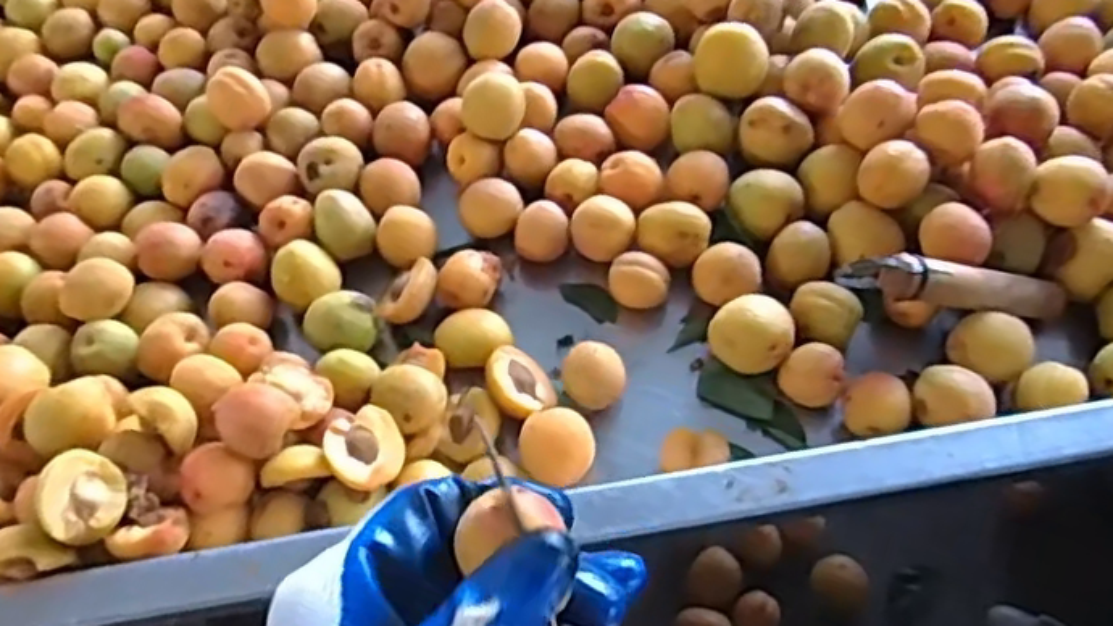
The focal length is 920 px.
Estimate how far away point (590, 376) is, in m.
0.491
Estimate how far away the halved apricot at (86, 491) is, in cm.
43.4
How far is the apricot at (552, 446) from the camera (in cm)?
48.3
